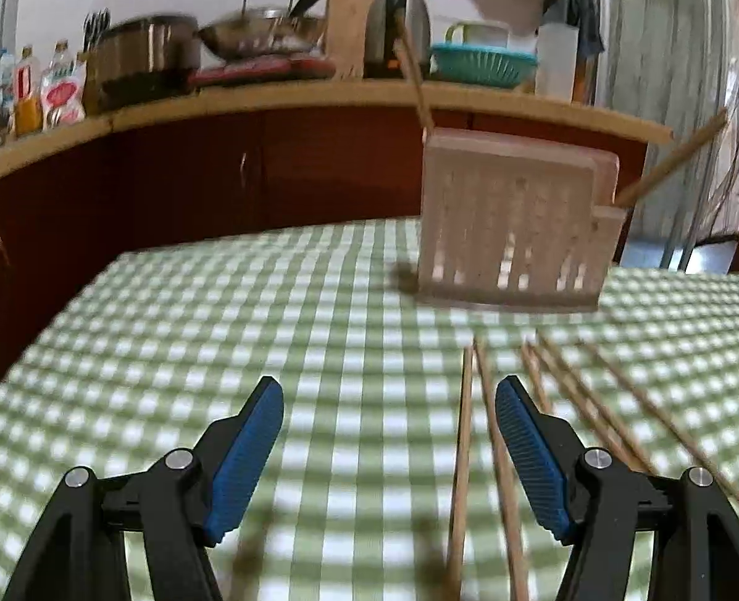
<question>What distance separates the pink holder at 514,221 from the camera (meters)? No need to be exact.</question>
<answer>I'd estimate 0.28 m.</answer>
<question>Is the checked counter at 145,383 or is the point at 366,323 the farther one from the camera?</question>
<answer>It would be the point at 366,323.</answer>
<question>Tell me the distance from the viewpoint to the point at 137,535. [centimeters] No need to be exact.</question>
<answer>About 15 cm.</answer>
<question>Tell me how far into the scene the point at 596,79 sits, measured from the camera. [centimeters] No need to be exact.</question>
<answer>It's roughly 100 cm from the lens.</answer>
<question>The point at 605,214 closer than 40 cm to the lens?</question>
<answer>yep</answer>
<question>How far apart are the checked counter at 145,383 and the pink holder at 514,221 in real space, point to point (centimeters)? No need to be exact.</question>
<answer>Around 31 cm.</answer>
